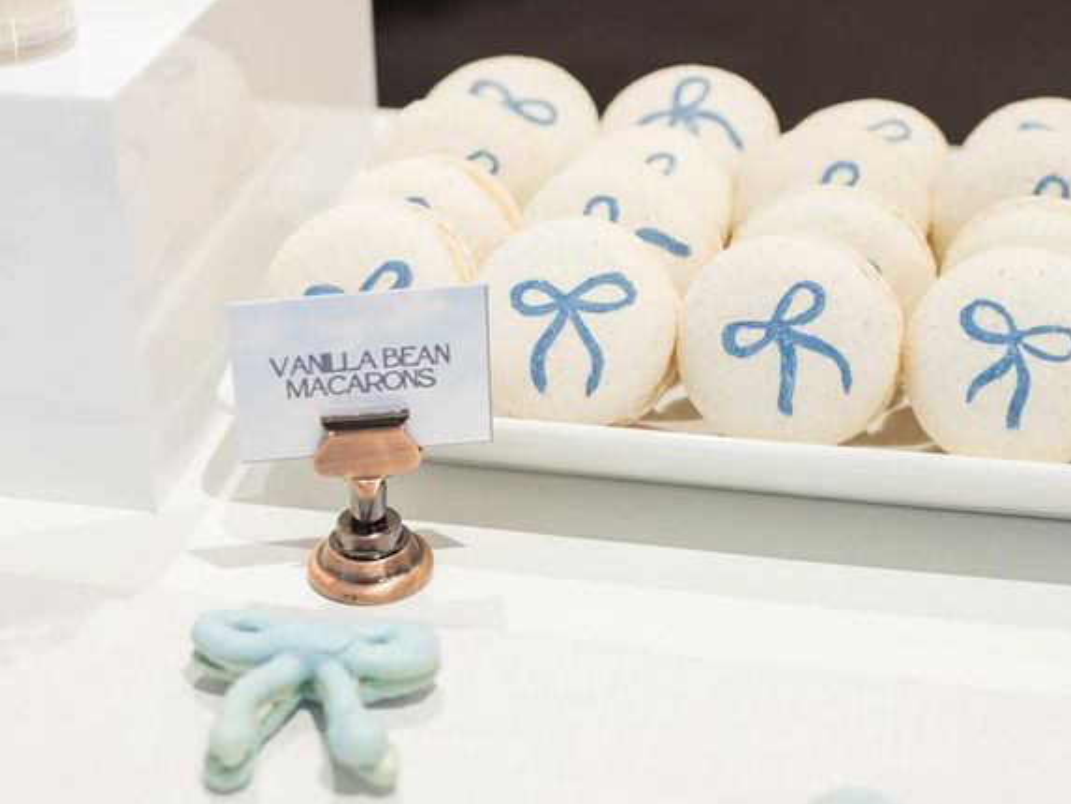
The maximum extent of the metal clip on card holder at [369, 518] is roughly 1.6 inches.
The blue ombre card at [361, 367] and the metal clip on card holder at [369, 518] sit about 1.5 inches from each other.
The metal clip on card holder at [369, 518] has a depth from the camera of 23.2 inches.
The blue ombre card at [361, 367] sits 22.4 inches from the camera.
